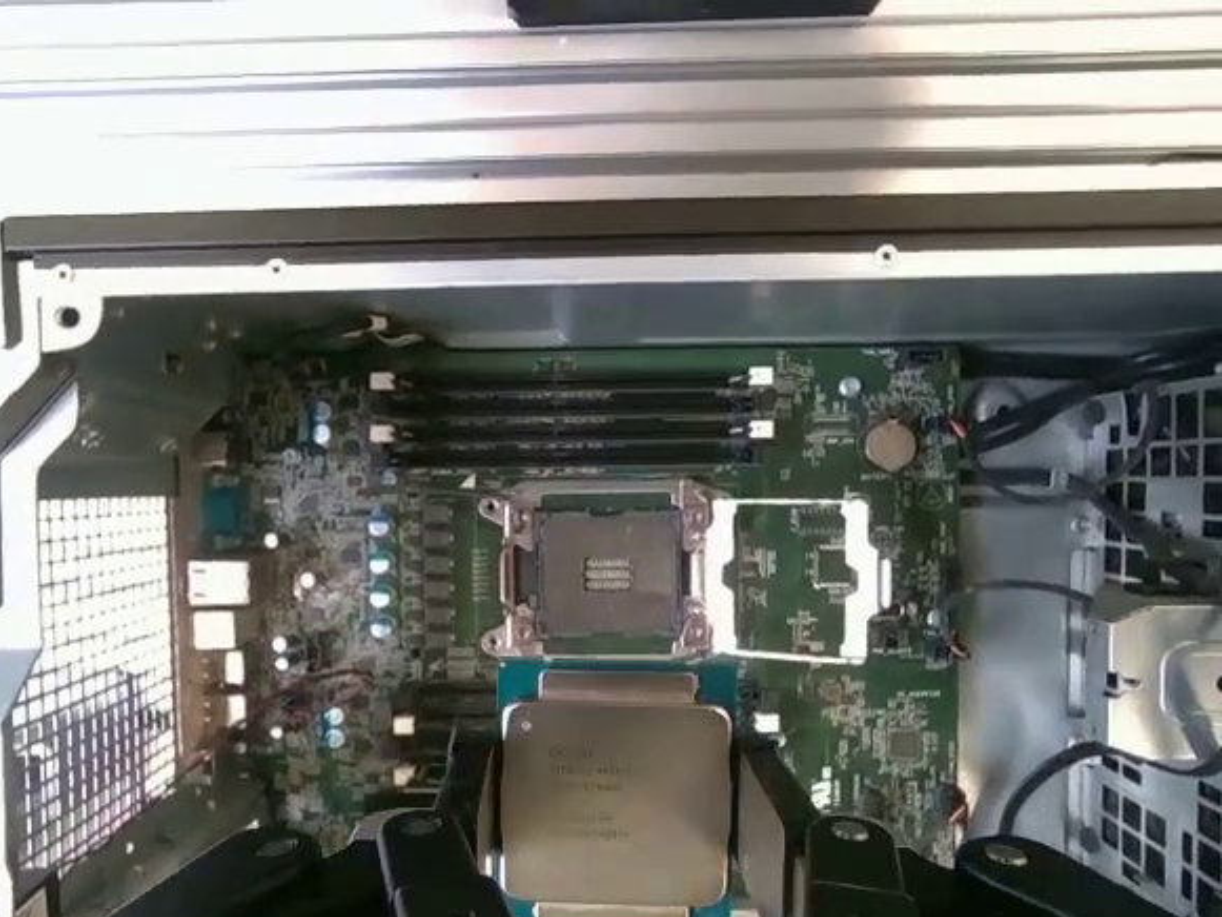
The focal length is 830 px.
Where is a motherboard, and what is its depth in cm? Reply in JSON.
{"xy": [467, 514], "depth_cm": 33.9}
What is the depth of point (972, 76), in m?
0.350
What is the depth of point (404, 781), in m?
0.323
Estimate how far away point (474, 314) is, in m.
0.284
